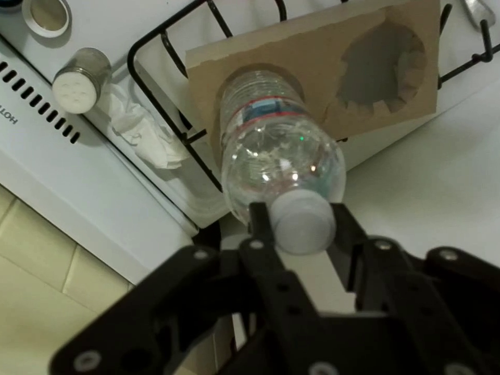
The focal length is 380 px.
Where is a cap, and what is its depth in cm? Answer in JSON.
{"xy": [300, 211], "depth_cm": 15.7}
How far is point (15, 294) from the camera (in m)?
0.337
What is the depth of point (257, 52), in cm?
32.0
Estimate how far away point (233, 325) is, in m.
0.497
